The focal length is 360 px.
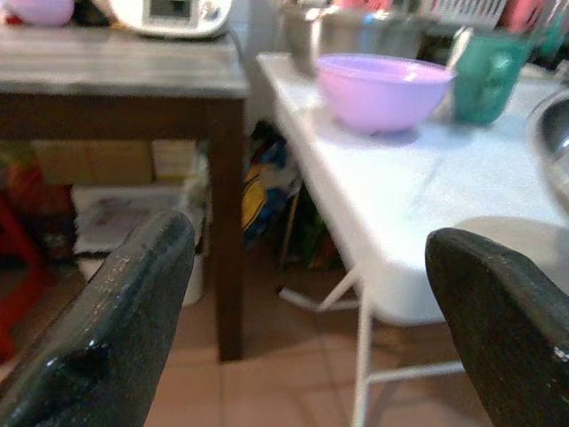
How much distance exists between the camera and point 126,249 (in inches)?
2.91

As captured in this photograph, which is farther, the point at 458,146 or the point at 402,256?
the point at 458,146

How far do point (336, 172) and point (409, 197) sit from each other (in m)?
0.064

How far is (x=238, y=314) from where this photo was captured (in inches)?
32.77

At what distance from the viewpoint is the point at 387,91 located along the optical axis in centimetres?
32.6

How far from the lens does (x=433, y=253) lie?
0.323 ft

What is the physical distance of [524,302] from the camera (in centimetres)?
6.4

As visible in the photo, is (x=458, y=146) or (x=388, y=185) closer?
(x=388, y=185)

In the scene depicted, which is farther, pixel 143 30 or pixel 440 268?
pixel 143 30

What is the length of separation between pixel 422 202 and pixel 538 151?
8.8 centimetres

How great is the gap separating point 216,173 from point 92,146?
1.899ft

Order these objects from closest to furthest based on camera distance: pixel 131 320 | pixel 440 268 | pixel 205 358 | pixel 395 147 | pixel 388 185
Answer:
pixel 131 320
pixel 440 268
pixel 388 185
pixel 395 147
pixel 205 358

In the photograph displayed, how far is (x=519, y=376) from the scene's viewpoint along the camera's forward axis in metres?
0.064

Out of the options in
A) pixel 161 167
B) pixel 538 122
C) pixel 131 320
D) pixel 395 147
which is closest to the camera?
pixel 131 320

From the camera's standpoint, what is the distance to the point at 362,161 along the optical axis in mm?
324

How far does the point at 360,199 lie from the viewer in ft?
0.878

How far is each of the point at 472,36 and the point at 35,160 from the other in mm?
1120

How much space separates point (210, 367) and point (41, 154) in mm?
733

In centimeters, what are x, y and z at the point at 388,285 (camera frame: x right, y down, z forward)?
(5.7, 4.2, 20.4)

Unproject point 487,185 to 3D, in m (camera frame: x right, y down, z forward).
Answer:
(0.164, -0.021, 0.298)

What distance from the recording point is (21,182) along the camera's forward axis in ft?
3.384

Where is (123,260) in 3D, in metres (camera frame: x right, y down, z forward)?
(-0.032, 0.010, 0.070)

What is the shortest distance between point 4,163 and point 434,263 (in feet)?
4.146
